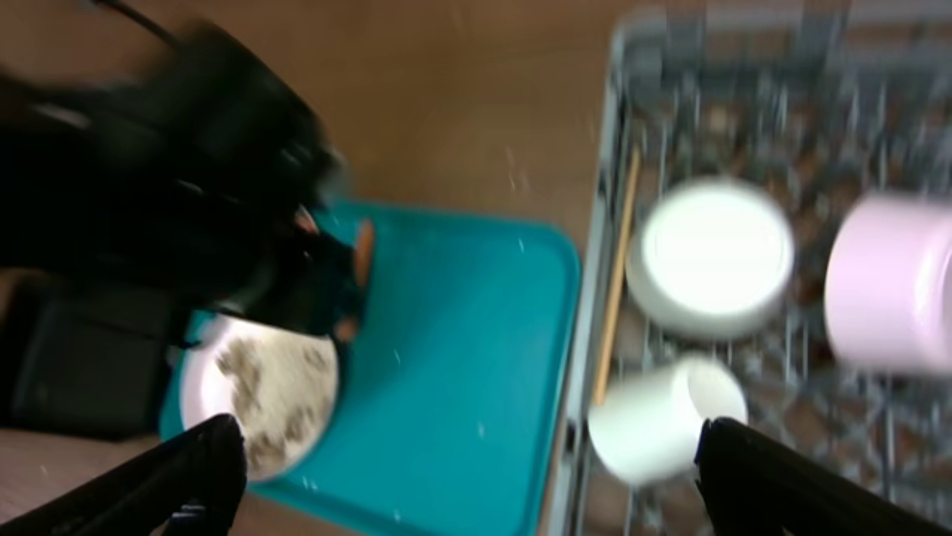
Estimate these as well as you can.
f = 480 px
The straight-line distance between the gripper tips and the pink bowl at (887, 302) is 31 centimeters.
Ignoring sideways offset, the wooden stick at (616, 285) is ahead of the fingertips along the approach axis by 27 centimeters.
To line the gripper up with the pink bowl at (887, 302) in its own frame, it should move 24 centimeters right and 6 centimeters down.
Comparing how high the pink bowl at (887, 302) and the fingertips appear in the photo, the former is higher.
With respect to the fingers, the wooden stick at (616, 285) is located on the right.
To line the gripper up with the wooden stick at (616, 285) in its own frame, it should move 11 centimeters right and 10 centimeters down.
